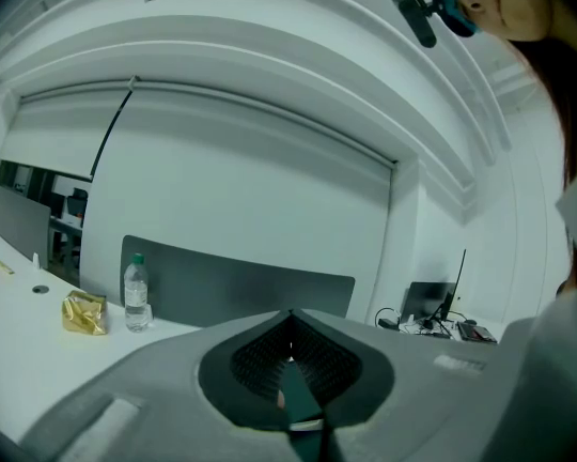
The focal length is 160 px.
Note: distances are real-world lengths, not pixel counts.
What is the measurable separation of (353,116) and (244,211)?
2.512 feet

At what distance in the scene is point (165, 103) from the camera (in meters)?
0.605

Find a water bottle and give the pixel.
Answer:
[138, 292]

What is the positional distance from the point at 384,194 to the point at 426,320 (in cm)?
86.9

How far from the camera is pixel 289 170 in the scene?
80.0 centimetres

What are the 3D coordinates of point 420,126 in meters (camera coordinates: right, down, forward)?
(0.900, -0.723, 0.798)

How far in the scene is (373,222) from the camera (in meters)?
0.958

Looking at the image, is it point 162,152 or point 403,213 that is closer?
point 162,152

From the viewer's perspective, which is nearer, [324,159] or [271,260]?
[271,260]

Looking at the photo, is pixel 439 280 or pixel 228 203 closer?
pixel 228 203

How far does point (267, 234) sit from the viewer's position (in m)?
0.770

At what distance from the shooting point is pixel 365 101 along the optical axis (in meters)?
0.732

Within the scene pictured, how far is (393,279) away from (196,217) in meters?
1.133

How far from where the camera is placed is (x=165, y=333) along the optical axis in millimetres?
363

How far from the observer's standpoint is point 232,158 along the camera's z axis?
2.365 ft

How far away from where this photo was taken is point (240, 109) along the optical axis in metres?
0.726

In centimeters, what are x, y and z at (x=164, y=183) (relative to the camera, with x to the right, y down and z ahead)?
(-57.6, -22.0, 62.9)

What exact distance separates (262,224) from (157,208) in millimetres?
499
